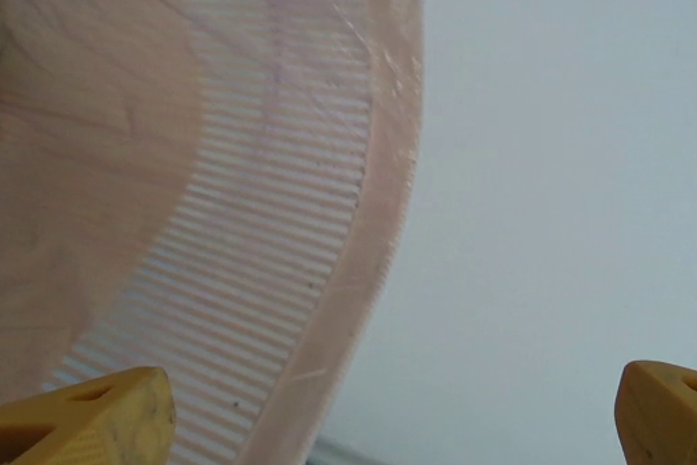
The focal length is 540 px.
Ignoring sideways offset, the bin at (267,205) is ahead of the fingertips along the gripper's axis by 12.7 centimeters.
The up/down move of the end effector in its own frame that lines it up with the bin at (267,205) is 2.8 centimeters down.
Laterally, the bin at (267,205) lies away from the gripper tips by 5.1 centimeters left.
